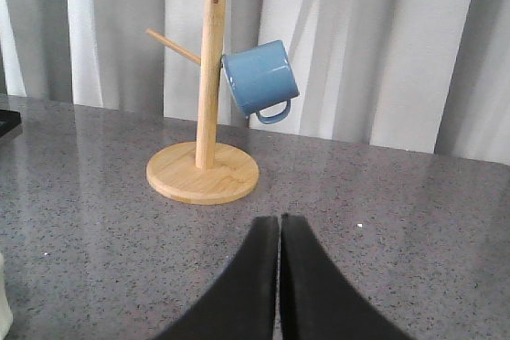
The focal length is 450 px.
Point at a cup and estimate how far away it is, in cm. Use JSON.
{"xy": [259, 73], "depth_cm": 46.5}
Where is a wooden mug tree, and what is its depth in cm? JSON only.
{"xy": [202, 171], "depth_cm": 52.5}
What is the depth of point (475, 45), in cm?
61.2
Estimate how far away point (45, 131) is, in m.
0.595
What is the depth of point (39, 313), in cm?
33.8
